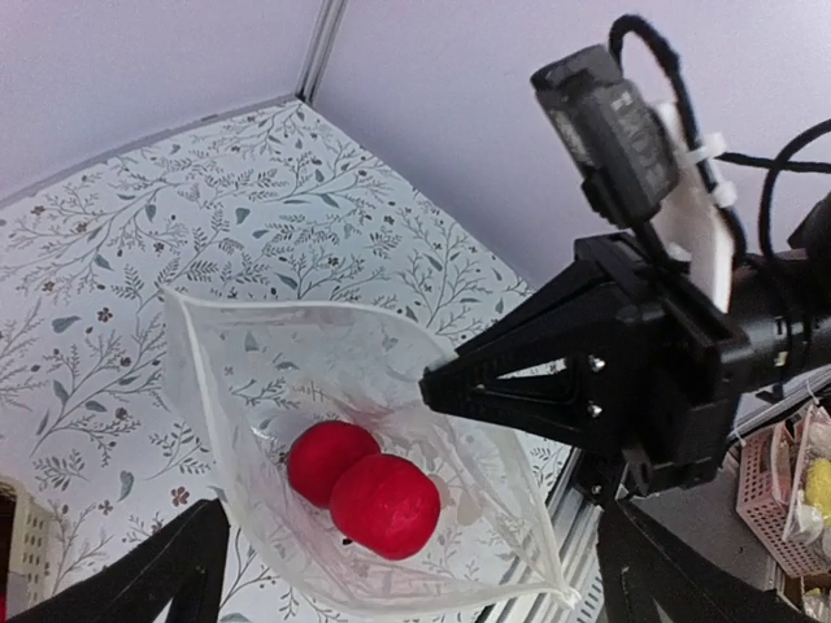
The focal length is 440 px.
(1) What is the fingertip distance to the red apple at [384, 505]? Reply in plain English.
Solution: Around 18.2 cm, I'd say.
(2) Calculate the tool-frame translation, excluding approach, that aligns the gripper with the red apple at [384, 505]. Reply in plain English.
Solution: You'd move 1.7 cm left and 13.8 cm down.
